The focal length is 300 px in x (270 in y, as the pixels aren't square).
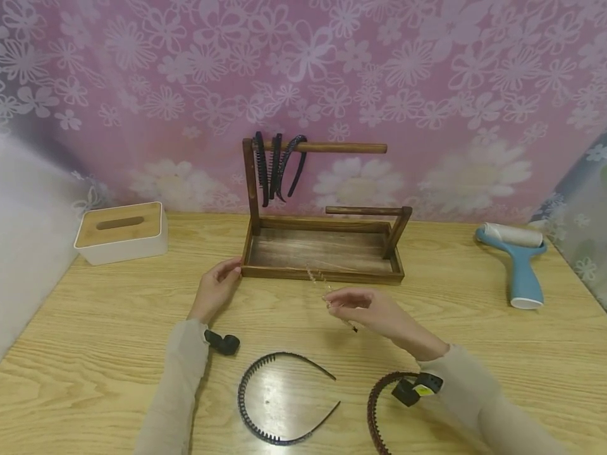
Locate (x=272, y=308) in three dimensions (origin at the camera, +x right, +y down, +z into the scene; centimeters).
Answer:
(-5.5, 15.9, 53.7)

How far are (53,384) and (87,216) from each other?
1.151 ft

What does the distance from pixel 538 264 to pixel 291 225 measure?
0.50 metres

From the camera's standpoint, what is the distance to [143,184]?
0.65 m

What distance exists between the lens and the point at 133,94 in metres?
0.45

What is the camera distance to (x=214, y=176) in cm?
62.7

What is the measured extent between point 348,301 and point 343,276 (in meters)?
0.14

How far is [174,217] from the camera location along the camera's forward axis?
702 millimetres

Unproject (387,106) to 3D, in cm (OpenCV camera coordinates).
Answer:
(13.4, -21.5, 50.0)

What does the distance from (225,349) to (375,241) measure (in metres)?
0.39

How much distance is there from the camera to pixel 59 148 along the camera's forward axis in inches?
20.20

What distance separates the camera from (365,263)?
0.62 m

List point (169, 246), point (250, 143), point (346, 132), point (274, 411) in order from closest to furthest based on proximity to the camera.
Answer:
1. point (274, 411)
2. point (250, 143)
3. point (346, 132)
4. point (169, 246)

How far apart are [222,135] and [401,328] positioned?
0.46 metres

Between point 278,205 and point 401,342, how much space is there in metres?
0.41

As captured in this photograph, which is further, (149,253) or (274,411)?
(149,253)

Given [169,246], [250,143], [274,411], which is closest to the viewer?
[274,411]

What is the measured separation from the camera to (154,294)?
54.2 cm

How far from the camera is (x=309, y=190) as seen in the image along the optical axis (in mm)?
649

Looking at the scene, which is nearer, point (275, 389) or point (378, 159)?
point (275, 389)

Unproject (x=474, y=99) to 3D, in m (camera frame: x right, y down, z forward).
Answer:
(0.266, -0.222, 0.500)

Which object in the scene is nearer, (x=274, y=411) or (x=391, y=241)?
(x=274, y=411)

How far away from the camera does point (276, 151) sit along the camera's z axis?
475 millimetres
